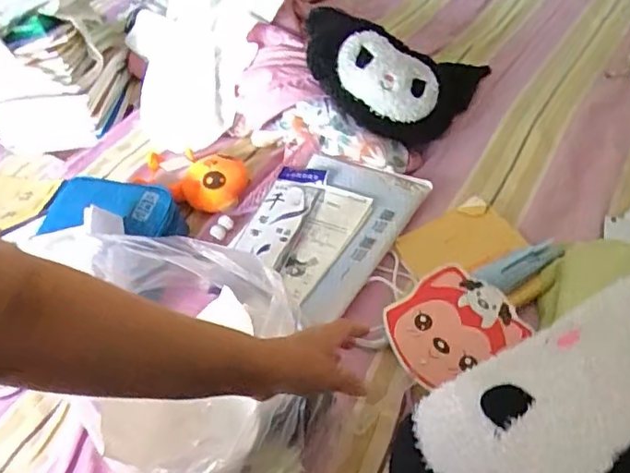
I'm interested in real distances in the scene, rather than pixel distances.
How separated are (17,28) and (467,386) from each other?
4.824ft

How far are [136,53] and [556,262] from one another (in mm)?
1389

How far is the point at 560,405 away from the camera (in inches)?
17.90

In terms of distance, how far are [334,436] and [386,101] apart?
66.3cm

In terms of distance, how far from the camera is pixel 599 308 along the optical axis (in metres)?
0.523

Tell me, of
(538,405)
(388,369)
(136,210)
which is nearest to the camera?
(538,405)

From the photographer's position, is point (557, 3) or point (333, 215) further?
point (557, 3)

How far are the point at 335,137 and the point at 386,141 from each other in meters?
0.107

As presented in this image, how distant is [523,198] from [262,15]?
925mm

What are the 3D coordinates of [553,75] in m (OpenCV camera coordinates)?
(0.517, -0.349, 1.185)

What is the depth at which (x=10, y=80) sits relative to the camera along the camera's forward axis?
4.803 ft

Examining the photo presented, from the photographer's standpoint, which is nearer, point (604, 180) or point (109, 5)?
point (604, 180)

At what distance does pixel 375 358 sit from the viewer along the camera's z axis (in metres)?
0.778

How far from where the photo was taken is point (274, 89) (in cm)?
132.7

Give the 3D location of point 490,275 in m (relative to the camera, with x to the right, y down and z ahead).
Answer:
(0.256, 0.057, 0.806)

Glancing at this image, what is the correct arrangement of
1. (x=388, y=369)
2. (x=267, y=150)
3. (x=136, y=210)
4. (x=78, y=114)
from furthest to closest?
(x=78, y=114)
(x=267, y=150)
(x=136, y=210)
(x=388, y=369)

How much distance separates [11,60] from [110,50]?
25.4 centimetres

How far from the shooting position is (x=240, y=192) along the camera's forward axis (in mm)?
1076

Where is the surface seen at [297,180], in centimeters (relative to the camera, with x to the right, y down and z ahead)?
(-3.3, -10.7, 108.4)

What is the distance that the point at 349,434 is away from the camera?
2.308 ft

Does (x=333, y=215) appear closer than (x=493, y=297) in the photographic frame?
No

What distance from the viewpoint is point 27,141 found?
1.428m

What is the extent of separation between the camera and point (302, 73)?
4.311 feet
